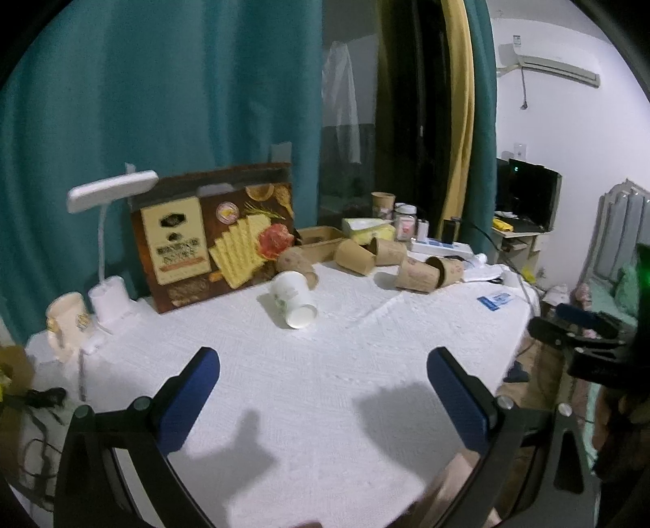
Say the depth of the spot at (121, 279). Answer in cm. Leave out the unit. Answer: 41.0
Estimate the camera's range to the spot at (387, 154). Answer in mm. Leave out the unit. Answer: 1224
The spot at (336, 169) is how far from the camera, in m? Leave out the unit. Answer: 1.415
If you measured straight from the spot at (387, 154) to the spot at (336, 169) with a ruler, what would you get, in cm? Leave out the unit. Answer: 33.3
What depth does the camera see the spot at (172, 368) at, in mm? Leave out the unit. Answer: 317
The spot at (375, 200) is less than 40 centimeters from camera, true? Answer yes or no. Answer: no
